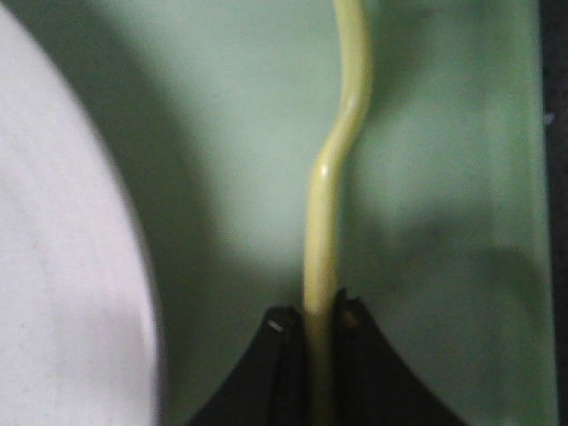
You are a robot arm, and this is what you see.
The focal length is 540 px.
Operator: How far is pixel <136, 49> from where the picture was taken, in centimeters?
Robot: Estimated at 14.0 cm.
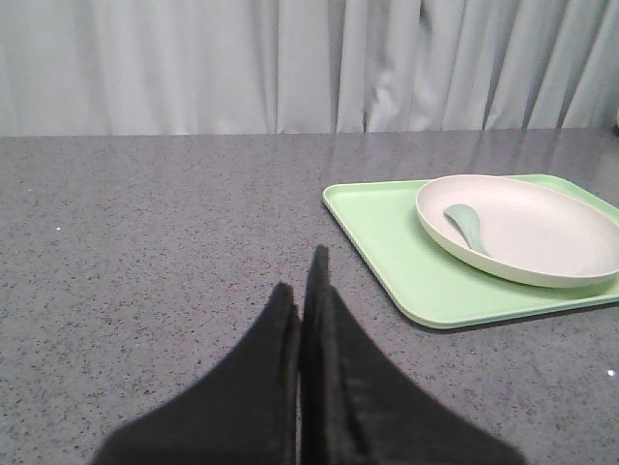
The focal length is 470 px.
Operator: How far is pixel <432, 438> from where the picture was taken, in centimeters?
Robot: Estimated at 6.0 cm.
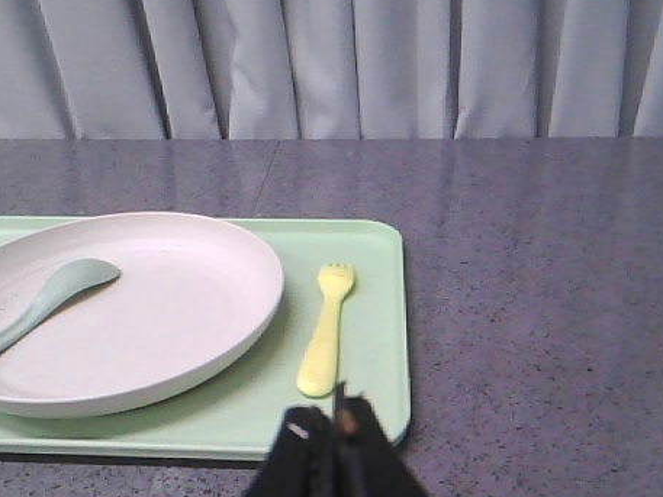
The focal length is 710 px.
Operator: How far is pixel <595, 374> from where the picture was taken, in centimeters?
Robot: Estimated at 42.3 cm.
